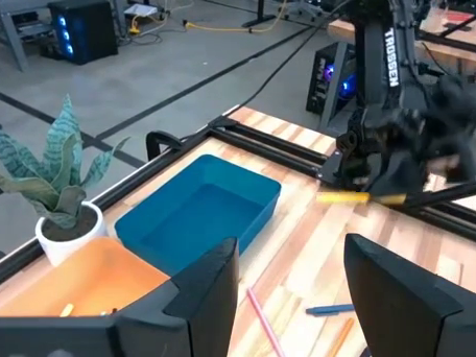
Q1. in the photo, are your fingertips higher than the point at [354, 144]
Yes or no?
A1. no

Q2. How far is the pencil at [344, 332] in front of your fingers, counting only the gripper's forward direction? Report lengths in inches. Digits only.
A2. 11.8

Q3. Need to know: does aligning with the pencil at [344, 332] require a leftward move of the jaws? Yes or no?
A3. no

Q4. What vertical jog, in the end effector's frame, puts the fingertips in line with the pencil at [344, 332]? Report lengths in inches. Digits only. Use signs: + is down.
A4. +12.2

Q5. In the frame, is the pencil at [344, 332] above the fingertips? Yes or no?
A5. no

